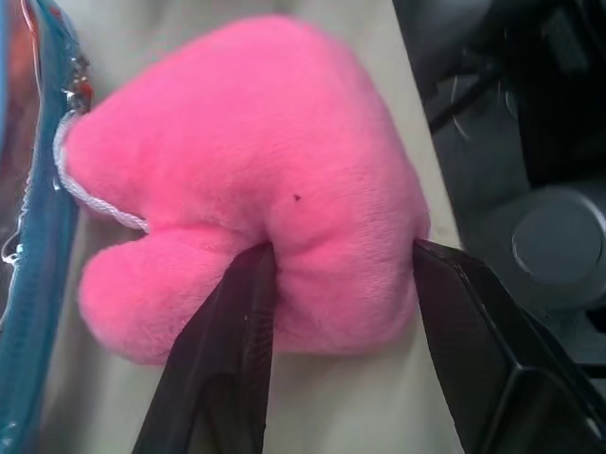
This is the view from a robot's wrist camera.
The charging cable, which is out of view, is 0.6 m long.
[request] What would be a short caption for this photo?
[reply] Gripper holding a pink plush item
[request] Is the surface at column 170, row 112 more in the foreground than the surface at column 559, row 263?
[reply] yes
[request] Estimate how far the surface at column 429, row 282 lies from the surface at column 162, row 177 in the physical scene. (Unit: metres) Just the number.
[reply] 0.071
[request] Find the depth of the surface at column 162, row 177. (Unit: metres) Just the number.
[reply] 0.097
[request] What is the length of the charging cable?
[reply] The charging cable is 0.6 m long.
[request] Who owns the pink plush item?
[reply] Can't tell from the photo
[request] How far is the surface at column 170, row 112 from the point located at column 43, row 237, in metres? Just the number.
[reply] 0.048
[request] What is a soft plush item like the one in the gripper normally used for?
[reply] Cuddling, play or decoration
